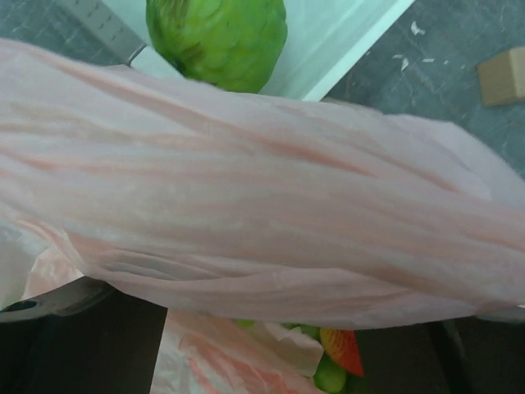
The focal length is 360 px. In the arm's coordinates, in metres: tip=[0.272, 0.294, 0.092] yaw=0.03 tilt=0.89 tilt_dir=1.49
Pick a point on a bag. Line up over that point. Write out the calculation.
Bag: at (251, 207)
Going straight down, the gripper lands at: (258, 239)
Gap right in the picture ≈ -0.010 m
Gap up in the picture ≈ 0.015 m
Picture right, in the arm's axes = (cos(yaw), sin(yaw)) = (cos(0.03), sin(0.03)) = (1.000, 0.030)
Picture up, in the arm's axes = (-sin(yaw), cos(yaw)) = (-0.030, 1.000)
Move = gap right * picture right + gap up * picture up = -0.010 * (1.000, 0.030) + 0.015 * (-0.030, 1.000) = (-0.010, 0.015) m
Goal = tip + move = (0.272, 0.294) + (-0.010, 0.015) = (0.262, 0.309) m
Length of the move = sqrt((-0.010)^2 + 0.015^2) = 0.018 m
Already lined up (within 0.02 m)? 0.018 < 0.02, so yes
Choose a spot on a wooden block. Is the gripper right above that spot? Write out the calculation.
Wooden block: at (519, 74)
Going straight down, the gripper lands at: (258, 239)
Gap right in the picture ≈ 0.168 m
Gap up in the picture ≈ 0.092 m
Picture right, in the arm's axes = (cos(yaw), sin(yaw)) = (cos(0.03), sin(0.03)) = (1.000, 0.030)
Picture up, in the arm's axes = (-sin(yaw), cos(yaw)) = (-0.030, 1.000)
Move = gap right * picture right + gap up * picture up = 0.168 * (1.000, 0.030) + 0.092 * (-0.030, 1.000) = (0.165, 0.097) m
Goal = tip + move = (0.272, 0.294) + (0.165, 0.097) = (0.437, 0.391) m
Length of the move = sqrt(0.165^2 + 0.097^2) = 0.191 m
Lined up (within 0.02 m)? 0.191 >= 0.02, so no
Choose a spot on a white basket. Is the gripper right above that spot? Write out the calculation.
White basket: at (335, 26)
Going straight down, the gripper lands at: (258, 239)
Gap right in the picture ≈ 0.061 m
Gap up in the picture ≈ 0.128 m
Picture right, in the arm's axes = (cos(yaw), sin(yaw)) = (cos(0.03), sin(0.03)) = (1.000, 0.030)
Picture up, in the arm's axes = (-sin(yaw), cos(yaw)) = (-0.030, 1.000)
Move = gap right * picture right + gap up * picture up = 0.061 * (1.000, 0.030) + 0.128 * (-0.030, 1.000) = (0.057, 0.130) m
Goal = tip + move = (0.272, 0.294) + (0.057, 0.130) = (0.329, 0.424) m
Length of the move = sqrt(0.057^2 + 0.130^2) = 0.142 m
Lined up (within 0.02 m)? 0.142 >= 0.02, so no
